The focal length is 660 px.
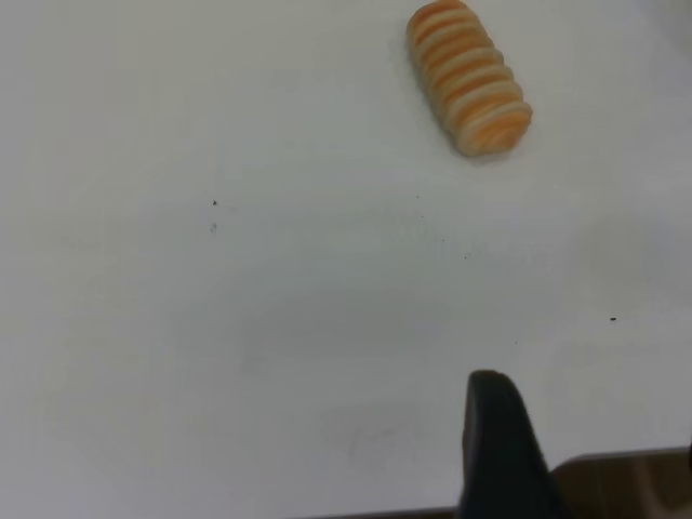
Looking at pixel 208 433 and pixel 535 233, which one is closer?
pixel 208 433

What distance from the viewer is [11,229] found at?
49.7 cm

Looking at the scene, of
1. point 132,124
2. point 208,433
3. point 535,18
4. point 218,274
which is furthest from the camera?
point 535,18

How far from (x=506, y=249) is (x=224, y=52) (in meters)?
0.296

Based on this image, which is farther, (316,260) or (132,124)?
(132,124)

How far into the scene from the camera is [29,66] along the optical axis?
56.9 cm

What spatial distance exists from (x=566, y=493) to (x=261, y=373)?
8.12 inches

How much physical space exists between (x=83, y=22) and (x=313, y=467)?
441 millimetres

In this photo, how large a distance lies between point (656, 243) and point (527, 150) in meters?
0.120

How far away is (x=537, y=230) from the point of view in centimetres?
49.5

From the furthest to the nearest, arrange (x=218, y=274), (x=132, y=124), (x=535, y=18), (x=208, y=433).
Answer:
(x=535, y=18)
(x=132, y=124)
(x=218, y=274)
(x=208, y=433)

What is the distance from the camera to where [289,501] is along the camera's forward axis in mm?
409

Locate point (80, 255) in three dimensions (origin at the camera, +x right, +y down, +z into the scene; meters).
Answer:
(-0.199, -0.009, 0.487)

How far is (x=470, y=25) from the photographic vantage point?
535 mm

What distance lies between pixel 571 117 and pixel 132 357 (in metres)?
0.386

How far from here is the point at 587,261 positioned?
483 mm

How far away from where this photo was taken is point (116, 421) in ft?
1.417

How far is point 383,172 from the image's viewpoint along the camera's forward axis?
20.46 inches

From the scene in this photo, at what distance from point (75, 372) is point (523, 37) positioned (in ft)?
1.482

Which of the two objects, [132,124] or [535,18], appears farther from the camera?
[535,18]

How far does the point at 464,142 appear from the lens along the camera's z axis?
0.506 meters

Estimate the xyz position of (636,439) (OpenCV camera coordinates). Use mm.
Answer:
(180, 110, 425)

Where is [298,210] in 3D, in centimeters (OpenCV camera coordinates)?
(-4.1, -4.4, 50.4)
